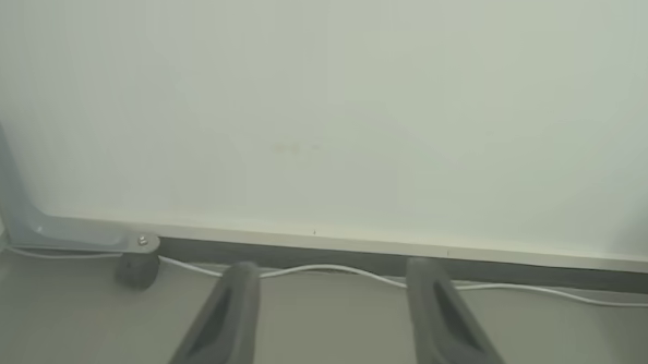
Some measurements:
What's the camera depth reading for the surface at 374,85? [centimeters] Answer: Around 69.1 cm.
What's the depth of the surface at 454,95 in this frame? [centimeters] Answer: Around 69.6 cm.
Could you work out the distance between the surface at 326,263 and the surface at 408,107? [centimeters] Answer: Around 28.6 cm.
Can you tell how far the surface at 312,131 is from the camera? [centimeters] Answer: Around 73.0 cm.
